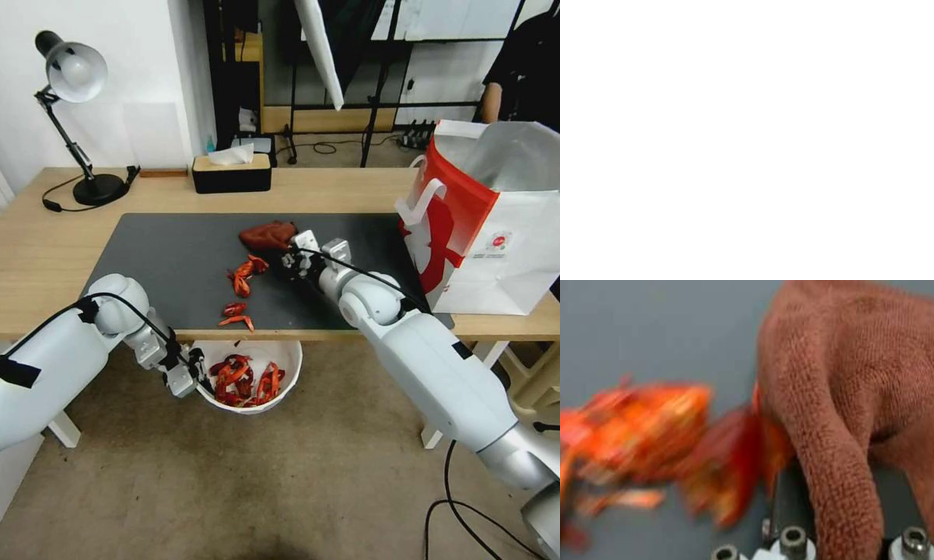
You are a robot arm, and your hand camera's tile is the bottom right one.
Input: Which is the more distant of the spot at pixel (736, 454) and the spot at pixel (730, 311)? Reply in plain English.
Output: Of the pair the spot at pixel (736, 454) and the spot at pixel (730, 311), the one farther out is the spot at pixel (730, 311).
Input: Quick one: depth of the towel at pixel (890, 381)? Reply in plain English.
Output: The towel at pixel (890, 381) sits 13.0 cm from the camera.
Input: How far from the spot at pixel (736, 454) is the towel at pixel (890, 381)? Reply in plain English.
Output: As the crow flies, the towel at pixel (890, 381) to the spot at pixel (736, 454) is 6.5 cm.
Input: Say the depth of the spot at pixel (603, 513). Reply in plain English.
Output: The spot at pixel (603, 513) appears at a camera distance of 13.6 cm.
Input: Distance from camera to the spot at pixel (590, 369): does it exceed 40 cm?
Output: Nope.
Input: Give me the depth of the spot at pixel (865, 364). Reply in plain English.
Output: The distance between the lens and the spot at pixel (865, 364) is 13.2 cm.
